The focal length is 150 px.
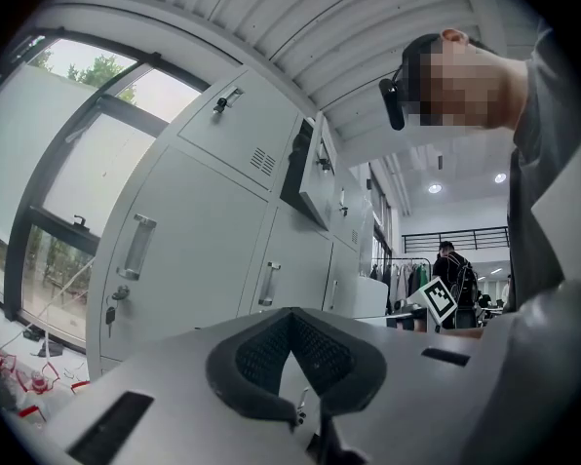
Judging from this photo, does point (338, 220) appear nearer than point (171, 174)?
No

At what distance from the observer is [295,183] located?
0.462 meters

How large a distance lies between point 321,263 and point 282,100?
0.646m

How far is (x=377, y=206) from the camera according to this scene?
4.039 m

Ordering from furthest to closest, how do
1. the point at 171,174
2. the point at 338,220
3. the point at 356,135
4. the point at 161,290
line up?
the point at 356,135 > the point at 338,220 > the point at 171,174 > the point at 161,290

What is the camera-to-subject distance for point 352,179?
2.646 feet

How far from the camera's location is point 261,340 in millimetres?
71

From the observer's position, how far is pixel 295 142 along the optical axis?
0.459m

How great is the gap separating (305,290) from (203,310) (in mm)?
301

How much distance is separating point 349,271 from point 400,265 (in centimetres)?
186.4

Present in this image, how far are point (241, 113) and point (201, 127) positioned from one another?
13.8 centimetres

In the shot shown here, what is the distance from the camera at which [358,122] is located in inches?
52.33

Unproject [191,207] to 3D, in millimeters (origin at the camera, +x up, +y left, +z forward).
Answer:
(50, 192, 252)

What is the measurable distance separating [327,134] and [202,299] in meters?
0.687

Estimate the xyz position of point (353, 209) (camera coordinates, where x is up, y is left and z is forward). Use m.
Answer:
(0.127, -0.342, 0.762)

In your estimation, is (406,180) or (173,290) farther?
(406,180)

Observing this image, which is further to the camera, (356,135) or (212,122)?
(356,135)

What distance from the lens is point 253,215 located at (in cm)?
34.8

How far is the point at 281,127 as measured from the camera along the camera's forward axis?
443 mm

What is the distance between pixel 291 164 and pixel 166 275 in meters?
0.450

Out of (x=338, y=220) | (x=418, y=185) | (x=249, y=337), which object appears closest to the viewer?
(x=249, y=337)

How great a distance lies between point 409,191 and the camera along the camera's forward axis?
446.2cm

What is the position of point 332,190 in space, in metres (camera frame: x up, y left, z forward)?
(0.181, -0.183, 0.612)
